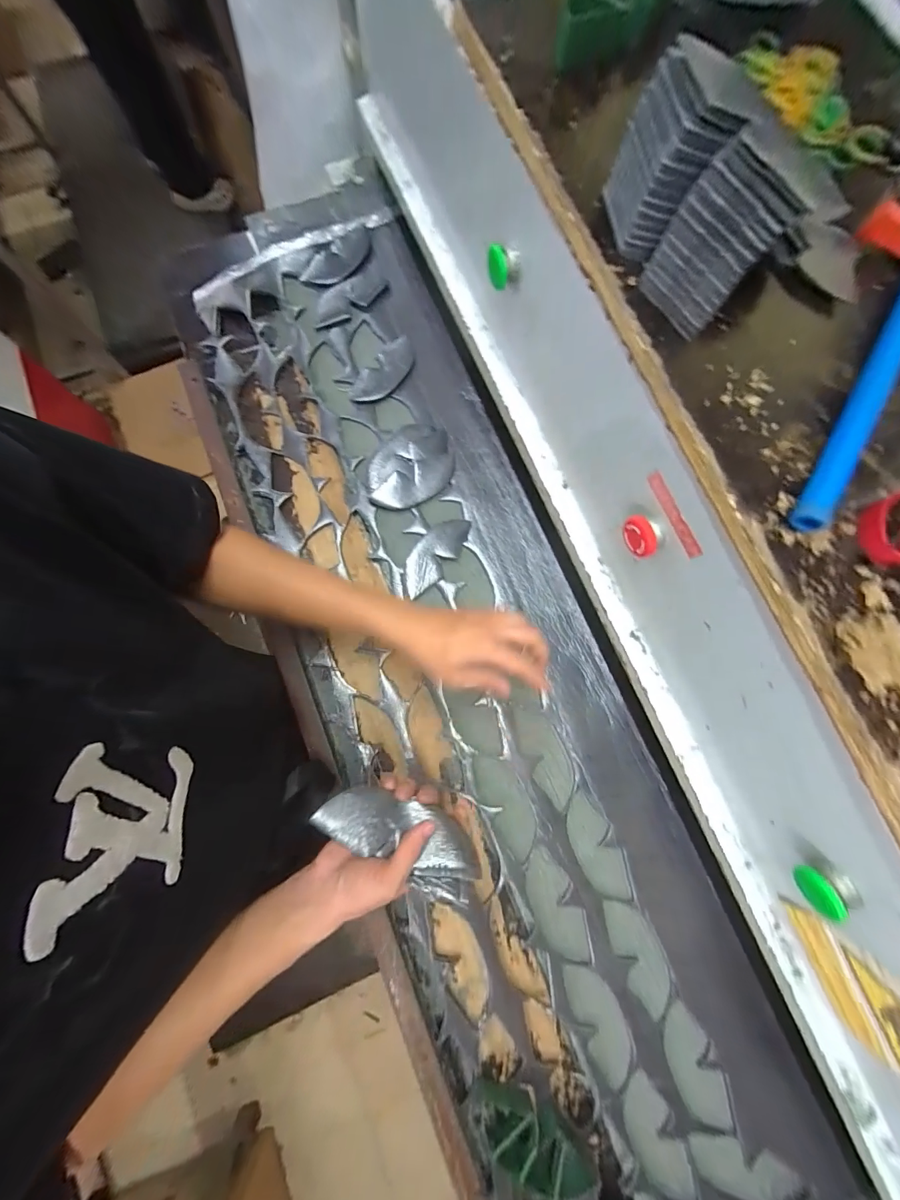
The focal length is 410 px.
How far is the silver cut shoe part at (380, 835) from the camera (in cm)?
37.5
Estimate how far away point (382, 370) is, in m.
0.646
